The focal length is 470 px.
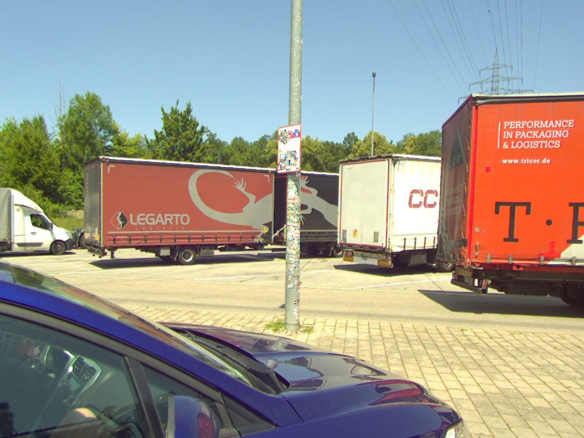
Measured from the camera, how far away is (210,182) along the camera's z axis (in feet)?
63.4

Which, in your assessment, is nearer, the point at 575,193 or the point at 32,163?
the point at 575,193

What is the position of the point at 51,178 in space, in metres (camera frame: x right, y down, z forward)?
(-19.86, -3.25, 36.86)

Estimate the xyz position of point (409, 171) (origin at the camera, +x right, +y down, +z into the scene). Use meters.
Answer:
(3.94, -1.55, 16.96)

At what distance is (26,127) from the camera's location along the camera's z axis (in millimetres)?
35668

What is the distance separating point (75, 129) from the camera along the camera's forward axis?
38403mm

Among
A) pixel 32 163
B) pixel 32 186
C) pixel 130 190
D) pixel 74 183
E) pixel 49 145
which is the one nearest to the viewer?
pixel 130 190

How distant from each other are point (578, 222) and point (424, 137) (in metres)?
3.60

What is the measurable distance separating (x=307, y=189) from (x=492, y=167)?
13.3 metres

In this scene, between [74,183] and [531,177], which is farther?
[74,183]

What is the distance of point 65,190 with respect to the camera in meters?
37.8

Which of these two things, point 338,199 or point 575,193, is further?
point 338,199

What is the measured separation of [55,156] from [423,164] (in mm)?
38991

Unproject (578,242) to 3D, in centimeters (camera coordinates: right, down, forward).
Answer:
(516, 43, 934)

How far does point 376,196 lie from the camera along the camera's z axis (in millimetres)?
16699

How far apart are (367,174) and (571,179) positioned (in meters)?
8.07

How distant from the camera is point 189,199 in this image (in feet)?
61.3

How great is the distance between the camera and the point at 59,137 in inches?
1681

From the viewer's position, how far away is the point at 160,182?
17.9 metres

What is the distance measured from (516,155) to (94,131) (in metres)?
37.1

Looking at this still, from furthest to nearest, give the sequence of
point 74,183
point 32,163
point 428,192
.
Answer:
point 74,183 > point 32,163 > point 428,192

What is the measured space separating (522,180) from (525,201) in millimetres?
373

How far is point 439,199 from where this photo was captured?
380 inches
